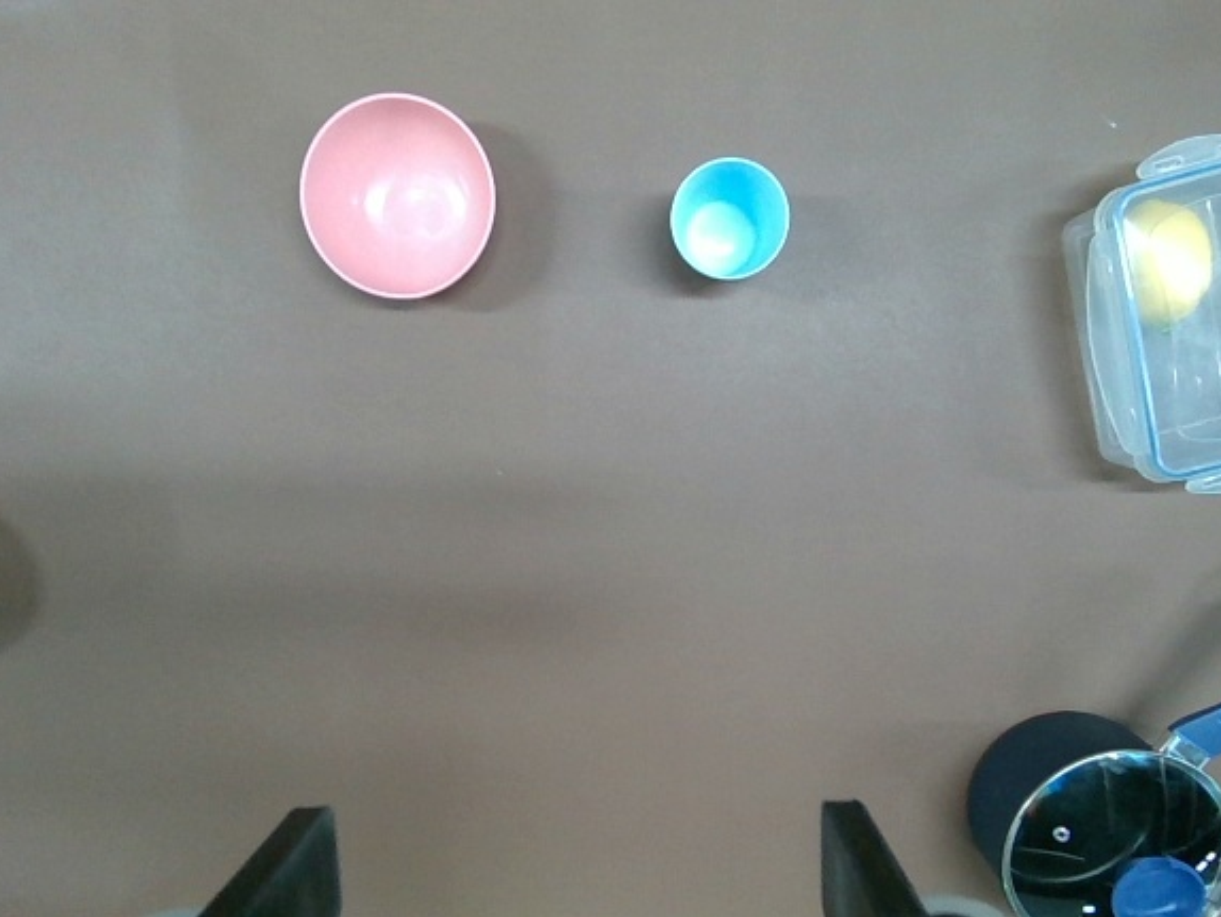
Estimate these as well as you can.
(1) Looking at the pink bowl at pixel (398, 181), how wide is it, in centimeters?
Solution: Around 13.4 centimeters
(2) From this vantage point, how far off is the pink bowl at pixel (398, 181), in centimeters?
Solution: Around 59.7 centimeters
